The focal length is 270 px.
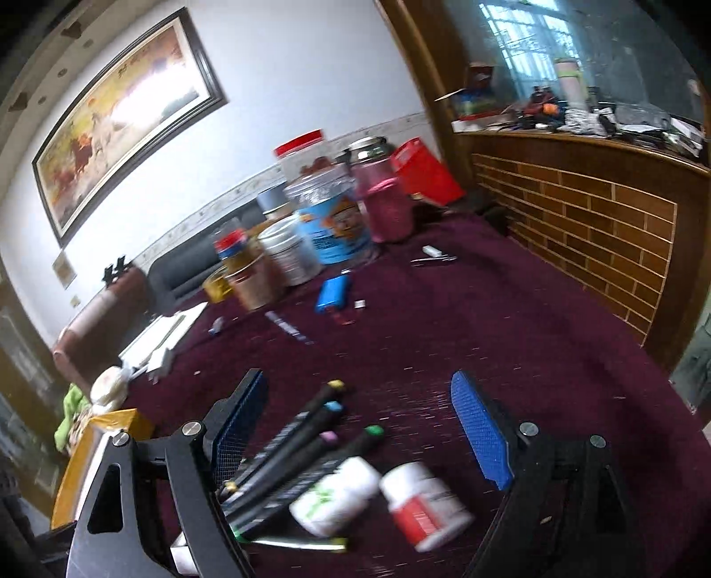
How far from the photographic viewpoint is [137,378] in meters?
0.448

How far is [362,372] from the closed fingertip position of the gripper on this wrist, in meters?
0.144

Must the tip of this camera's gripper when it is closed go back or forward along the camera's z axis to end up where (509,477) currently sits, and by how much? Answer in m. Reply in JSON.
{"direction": "back", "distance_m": 0.075}

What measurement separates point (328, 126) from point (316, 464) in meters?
1.760

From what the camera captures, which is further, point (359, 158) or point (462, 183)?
point (462, 183)

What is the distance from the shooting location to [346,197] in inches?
15.52

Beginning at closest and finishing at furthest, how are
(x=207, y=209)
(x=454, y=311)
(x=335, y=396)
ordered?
(x=335, y=396) < (x=454, y=311) < (x=207, y=209)

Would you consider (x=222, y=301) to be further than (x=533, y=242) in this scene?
No

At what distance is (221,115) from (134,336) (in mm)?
1501

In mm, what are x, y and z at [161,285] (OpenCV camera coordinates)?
(-1271, -98, 1446)

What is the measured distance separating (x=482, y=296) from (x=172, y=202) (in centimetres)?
195.1

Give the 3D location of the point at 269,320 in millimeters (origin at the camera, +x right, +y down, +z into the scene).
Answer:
(-138, 32, 421)

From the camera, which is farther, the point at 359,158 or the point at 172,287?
the point at 172,287

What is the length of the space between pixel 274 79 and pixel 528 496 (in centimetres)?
192.1

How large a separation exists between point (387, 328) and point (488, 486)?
20.3 centimetres

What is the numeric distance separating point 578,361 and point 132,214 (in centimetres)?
230.9

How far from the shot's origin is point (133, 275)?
1478mm

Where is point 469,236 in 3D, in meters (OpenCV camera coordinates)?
(0.167, -0.095, 0.373)

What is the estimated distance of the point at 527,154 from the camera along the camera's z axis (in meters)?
0.706

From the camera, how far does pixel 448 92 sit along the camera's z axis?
1.018 m

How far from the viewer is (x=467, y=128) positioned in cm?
100.4

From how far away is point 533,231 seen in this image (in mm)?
885

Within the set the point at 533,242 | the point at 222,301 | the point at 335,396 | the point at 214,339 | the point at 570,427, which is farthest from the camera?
the point at 533,242

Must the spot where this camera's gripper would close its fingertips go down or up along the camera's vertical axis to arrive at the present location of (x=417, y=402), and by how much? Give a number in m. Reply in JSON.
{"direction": "down", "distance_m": 0.050}

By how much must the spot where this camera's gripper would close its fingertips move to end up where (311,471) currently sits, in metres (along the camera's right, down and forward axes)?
(-0.036, 0.094, 0.048)

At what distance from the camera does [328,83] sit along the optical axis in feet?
4.249

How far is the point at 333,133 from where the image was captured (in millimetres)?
1478
